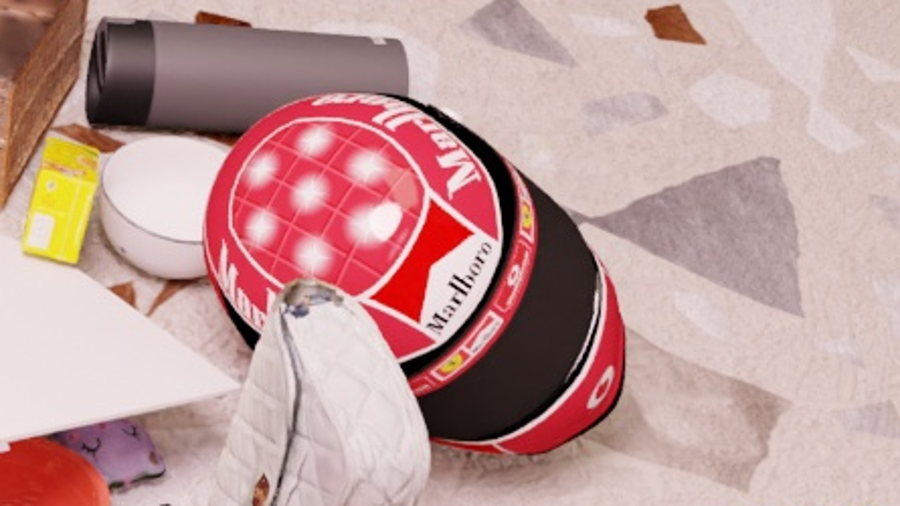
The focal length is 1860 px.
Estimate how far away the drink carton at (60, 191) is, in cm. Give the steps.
Edges: (75, 140), (48, 260)
Actual size parallel to the image plane ≈ 8.4 cm
Apparent size = √((75 - 48)² + (260 - 140)²) = 123 px
Depth = focal length × actual size / apparent size = 1860 × 8.4 / 123 = 127.0 cm
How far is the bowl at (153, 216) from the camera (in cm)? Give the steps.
Edges: (163, 134), (163, 279)
Actual size parallel to the image plane ≈ 10.3 cm
Apparent size = 279 - 134 = 145 px
Depth = focal length × actual size / apparent size = 1860 × 10.3 / 145 = 132.1 cm
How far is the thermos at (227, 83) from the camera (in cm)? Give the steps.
Edges: (84, 73), (410, 92)
Actual size parallel to the image plane ≈ 25.3 cm
Apparent size = √((410 - 84)² + (92 - 73)²) = 327 px
Depth = focal length × actual size / apparent size = 1860 × 25.3 / 327 = 143.9 cm
